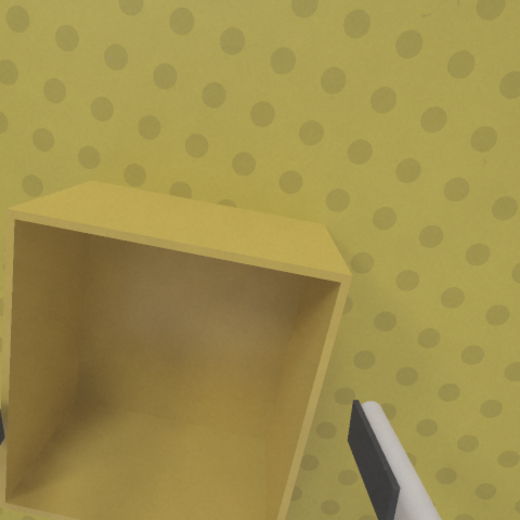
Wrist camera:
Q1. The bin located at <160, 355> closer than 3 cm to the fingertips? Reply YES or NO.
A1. NO

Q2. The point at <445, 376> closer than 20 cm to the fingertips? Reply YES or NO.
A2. YES

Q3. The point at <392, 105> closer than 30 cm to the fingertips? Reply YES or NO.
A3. YES

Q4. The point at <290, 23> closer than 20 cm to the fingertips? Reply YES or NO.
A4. YES

